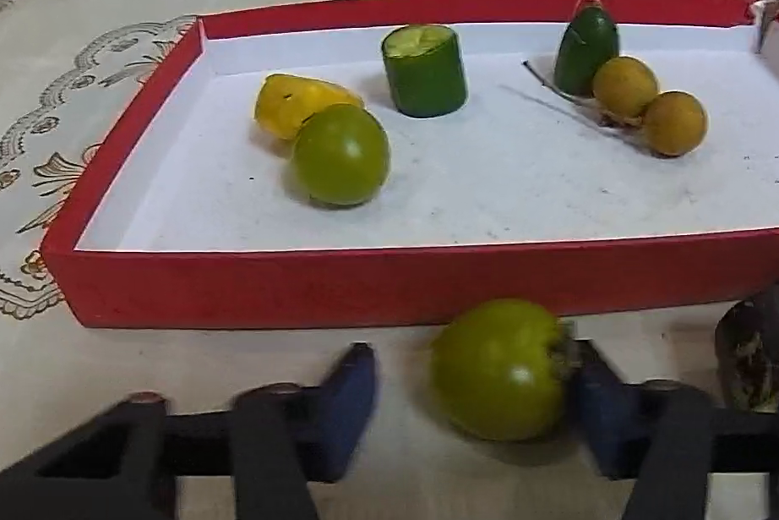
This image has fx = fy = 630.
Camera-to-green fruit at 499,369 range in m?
approximately 0.132 meters
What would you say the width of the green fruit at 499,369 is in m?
approximately 0.030 meters
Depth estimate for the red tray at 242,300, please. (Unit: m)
approximately 0.170 meters
